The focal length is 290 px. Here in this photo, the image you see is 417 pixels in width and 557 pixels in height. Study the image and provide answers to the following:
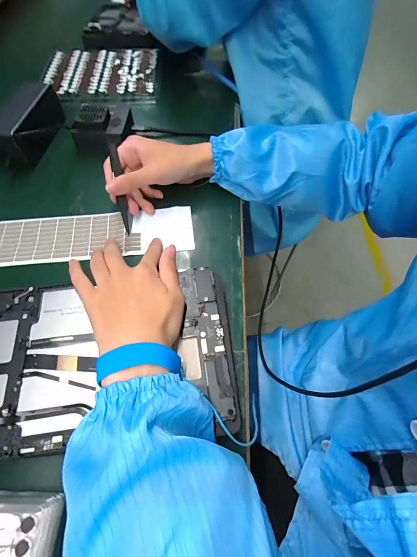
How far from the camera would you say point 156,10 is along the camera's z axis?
41.8 centimetres

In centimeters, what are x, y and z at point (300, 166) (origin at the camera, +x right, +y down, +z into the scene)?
(11.5, -13.8, 35.5)

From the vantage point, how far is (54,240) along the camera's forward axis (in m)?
0.352

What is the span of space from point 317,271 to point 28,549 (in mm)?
1014

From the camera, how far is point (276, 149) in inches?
14.32

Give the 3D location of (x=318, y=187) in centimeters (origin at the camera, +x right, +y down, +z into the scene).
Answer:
(14.6, -12.0, 37.9)

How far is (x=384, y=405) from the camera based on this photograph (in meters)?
0.284

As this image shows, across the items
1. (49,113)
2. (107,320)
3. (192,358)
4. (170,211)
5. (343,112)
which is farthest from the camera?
(343,112)

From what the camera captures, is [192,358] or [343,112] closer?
[192,358]

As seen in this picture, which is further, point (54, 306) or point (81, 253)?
point (81, 253)

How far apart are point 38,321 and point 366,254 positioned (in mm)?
1005

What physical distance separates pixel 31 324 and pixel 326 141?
1.261 ft

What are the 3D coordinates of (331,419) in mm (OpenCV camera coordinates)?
(147, 170, 343)

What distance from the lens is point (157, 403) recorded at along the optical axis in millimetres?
177

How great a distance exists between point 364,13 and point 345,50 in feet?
0.181

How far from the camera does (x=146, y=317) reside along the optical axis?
0.236 metres

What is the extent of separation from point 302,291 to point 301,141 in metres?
0.789

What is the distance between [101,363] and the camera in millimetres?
214

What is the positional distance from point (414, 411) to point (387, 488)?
9.1 cm

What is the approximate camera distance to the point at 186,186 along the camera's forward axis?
1.290 ft

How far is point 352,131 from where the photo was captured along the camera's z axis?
364mm

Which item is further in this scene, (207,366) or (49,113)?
(49,113)

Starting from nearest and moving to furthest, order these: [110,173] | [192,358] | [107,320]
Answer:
[107,320] < [192,358] < [110,173]
